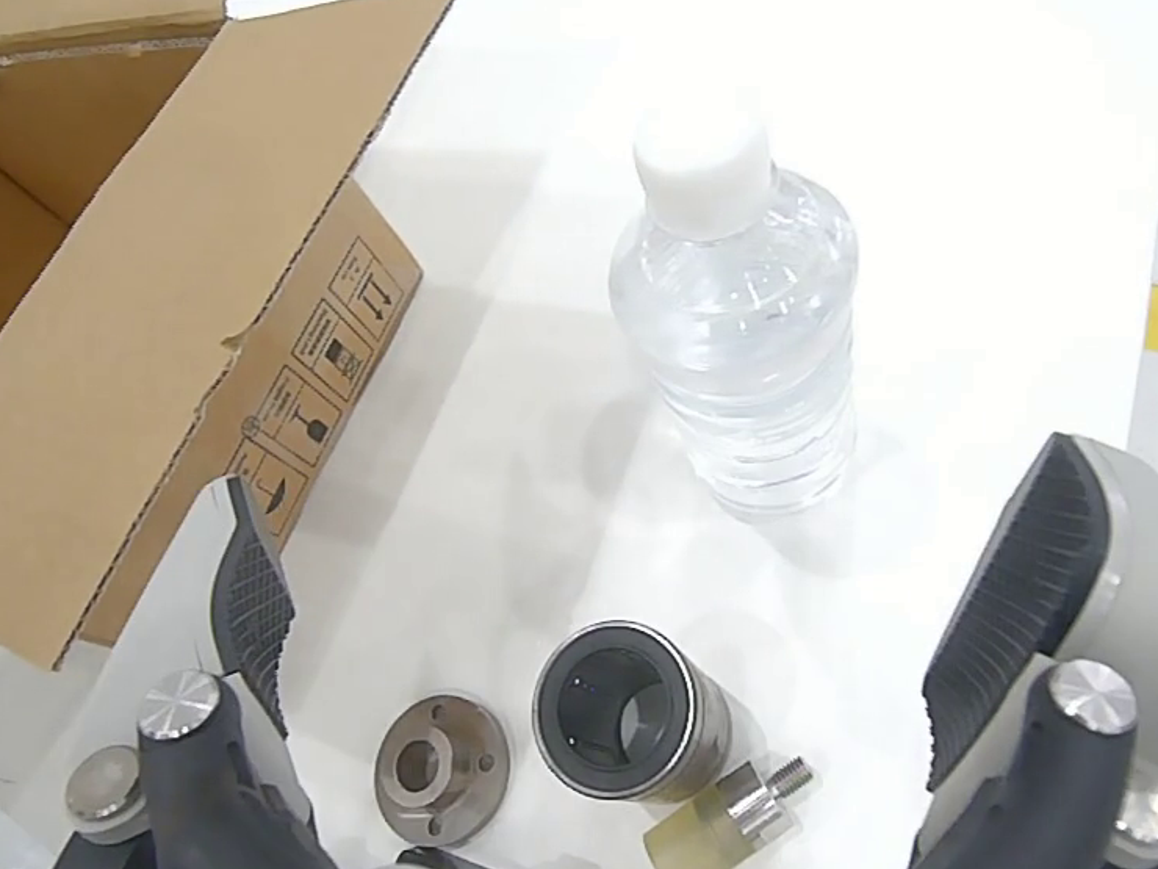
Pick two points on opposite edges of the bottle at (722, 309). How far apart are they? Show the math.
True size ≈ 6.2 cm
Opposite edges: (612, 309), (850, 311)
Size in the image = √((850 − 612)² + (311 − 309)²) = 238 px
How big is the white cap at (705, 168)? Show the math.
True size ≈ 2.9 cm
Opposite edges: (690, 104), (722, 237)
Size in the image = √((722 − 690)² + (237 − 104)²) = 137 px
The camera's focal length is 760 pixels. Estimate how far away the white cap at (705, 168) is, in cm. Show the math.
Depth = focal length × true size / size in the image = 760 × 2.9 / 137 = 16.1 cm
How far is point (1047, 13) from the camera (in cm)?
37.3
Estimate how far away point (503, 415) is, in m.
0.364
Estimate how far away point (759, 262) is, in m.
0.177
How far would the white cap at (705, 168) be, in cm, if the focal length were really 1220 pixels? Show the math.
Depth = focal length × true size / size in the image = 1220 × 2.9 / 137 = 25.8 cm
